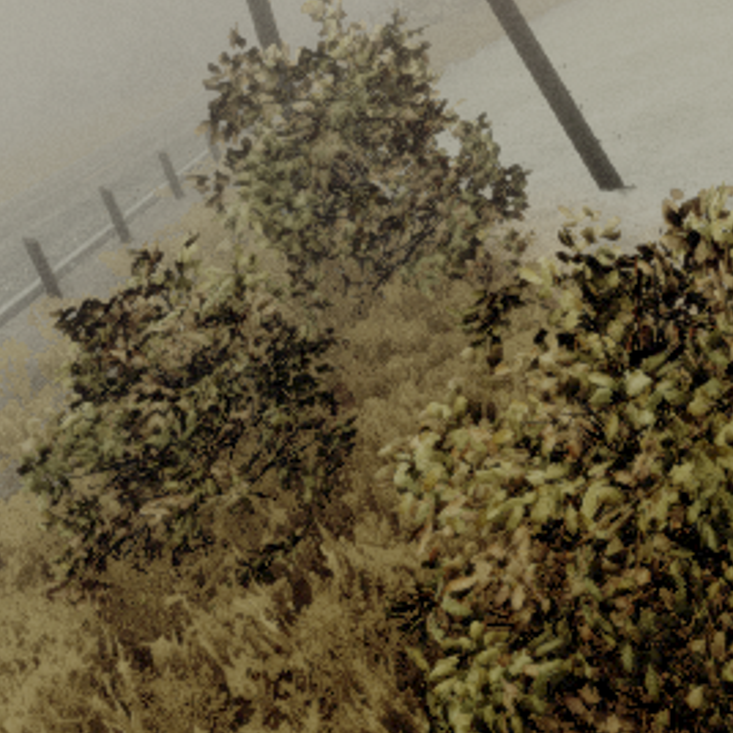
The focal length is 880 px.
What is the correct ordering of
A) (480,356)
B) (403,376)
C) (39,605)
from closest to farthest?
(480,356) → (39,605) → (403,376)

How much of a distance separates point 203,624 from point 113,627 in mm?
610

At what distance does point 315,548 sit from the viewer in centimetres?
605

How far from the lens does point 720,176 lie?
9.88m

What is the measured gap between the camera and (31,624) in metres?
5.24

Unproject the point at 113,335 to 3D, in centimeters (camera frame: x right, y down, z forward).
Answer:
(-165, -25, 576)

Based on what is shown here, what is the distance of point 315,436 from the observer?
5.89 metres

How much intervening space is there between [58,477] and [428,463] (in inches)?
111

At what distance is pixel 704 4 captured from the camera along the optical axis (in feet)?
68.6

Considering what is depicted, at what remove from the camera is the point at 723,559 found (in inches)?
123

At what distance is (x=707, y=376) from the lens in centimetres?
255

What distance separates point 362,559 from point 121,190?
1634cm

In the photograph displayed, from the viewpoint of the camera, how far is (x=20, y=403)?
32.2 ft

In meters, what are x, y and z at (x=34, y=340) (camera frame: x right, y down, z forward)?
(-4.44, -0.43, 11.83)

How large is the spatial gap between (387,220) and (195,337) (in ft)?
8.87

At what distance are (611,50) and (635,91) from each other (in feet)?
16.1

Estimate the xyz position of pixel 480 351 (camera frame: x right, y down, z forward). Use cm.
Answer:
(44, -8, 337)

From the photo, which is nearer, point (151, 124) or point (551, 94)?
point (551, 94)

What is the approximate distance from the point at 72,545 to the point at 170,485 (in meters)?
1.41

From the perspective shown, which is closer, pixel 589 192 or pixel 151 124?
pixel 589 192

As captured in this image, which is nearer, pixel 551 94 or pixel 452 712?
pixel 452 712

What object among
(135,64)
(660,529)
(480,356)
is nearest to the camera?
(660,529)

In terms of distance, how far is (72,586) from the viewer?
5732 mm
